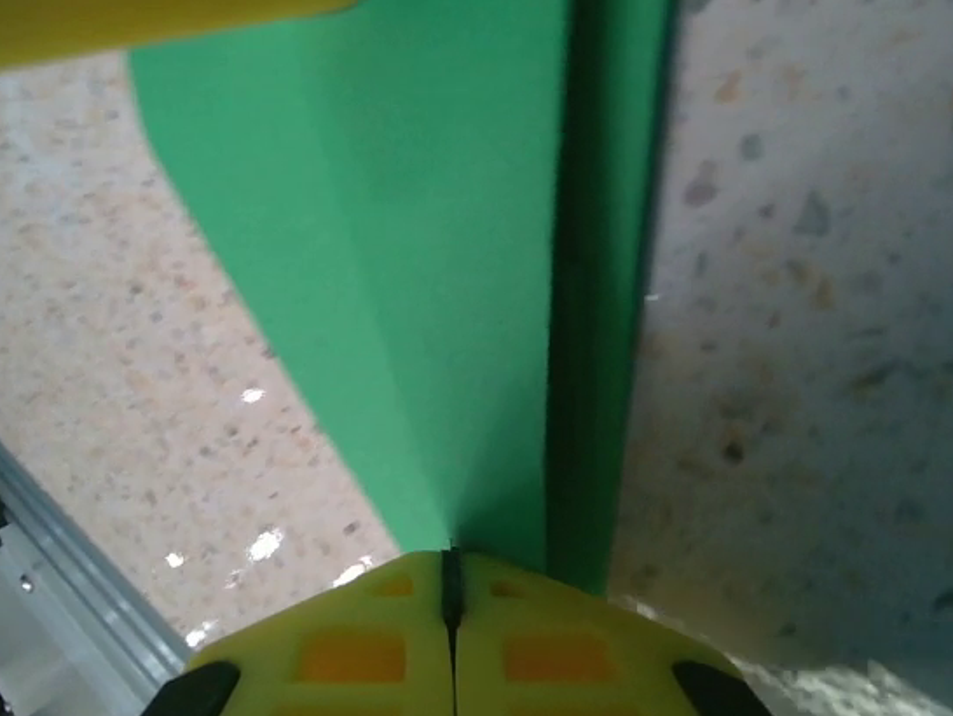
1. Range to the paper at pixel 442,241?
Around 8.1 centimeters.
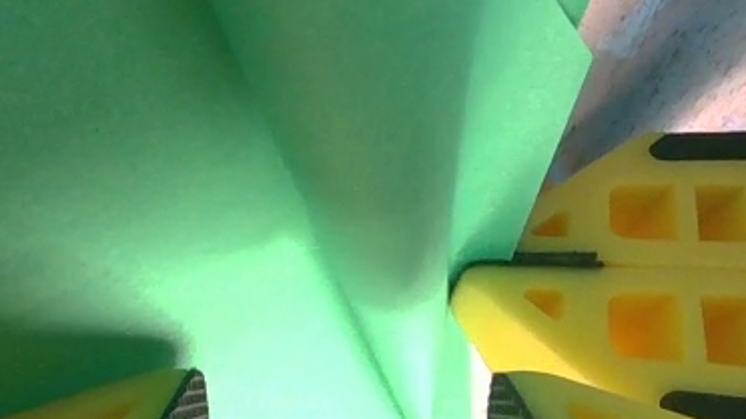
2. Range to the paper at pixel 97,43?
Around 5.7 centimeters.
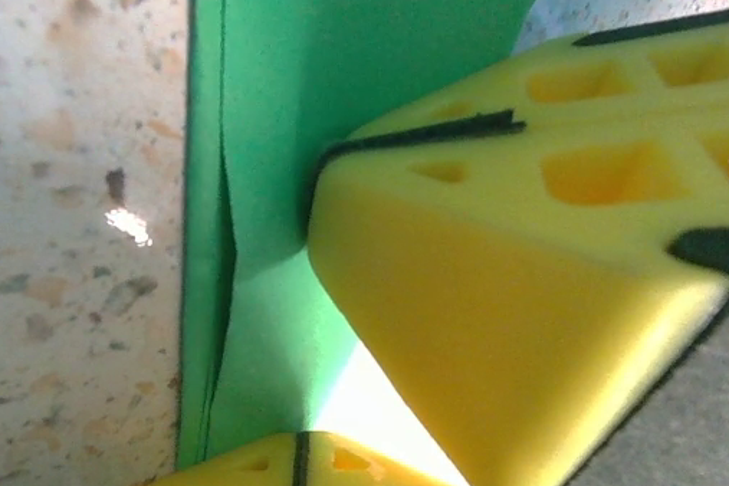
3. Range to the paper at pixel 319,40?
Around 5.8 centimeters.
